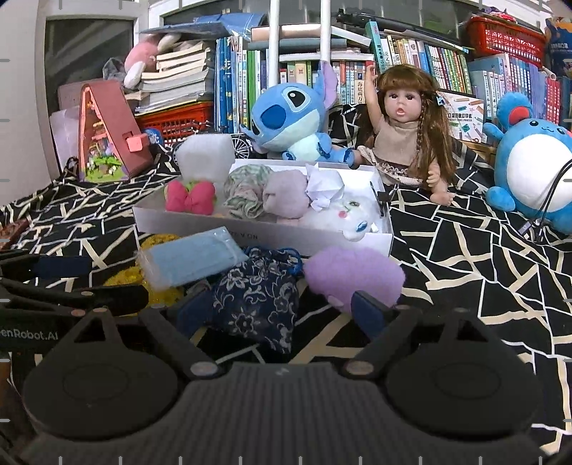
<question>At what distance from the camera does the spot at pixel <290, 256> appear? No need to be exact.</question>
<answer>22 centimeters</answer>
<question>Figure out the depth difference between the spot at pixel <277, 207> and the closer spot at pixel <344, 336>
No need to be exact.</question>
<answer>10 centimeters</answer>
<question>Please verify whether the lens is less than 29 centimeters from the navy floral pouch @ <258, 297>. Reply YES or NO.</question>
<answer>YES</answer>
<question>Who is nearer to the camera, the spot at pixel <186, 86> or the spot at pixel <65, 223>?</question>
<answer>the spot at pixel <65, 223></answer>
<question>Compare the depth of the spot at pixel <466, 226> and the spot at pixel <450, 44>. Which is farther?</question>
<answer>the spot at pixel <450, 44></answer>
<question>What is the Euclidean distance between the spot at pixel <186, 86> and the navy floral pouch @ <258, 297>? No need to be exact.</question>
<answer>53 centimeters</answer>
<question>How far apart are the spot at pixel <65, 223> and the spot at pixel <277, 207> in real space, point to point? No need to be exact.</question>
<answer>37 centimeters</answer>
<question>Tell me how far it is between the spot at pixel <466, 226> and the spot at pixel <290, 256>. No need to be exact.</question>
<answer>26 centimeters</answer>
